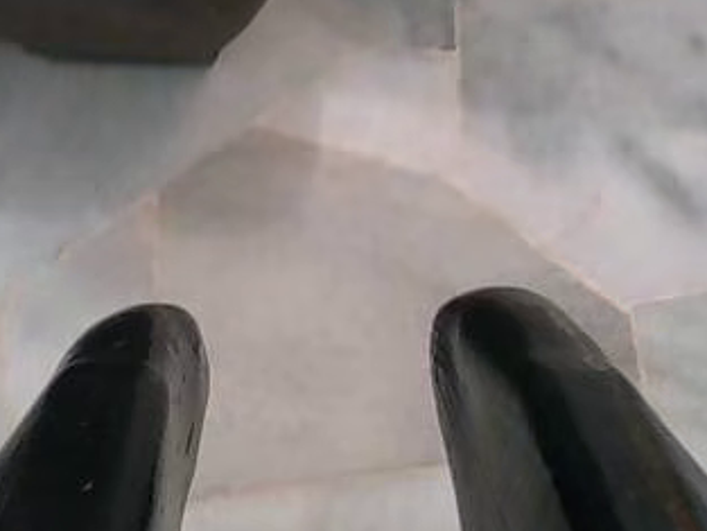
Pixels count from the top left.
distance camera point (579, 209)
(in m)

0.690 m

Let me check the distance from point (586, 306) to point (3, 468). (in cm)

64.4 cm

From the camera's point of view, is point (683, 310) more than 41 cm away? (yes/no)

yes

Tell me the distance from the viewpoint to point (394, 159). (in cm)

67.9 cm

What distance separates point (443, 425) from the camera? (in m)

0.107 m

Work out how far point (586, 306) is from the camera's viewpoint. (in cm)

68.1 cm

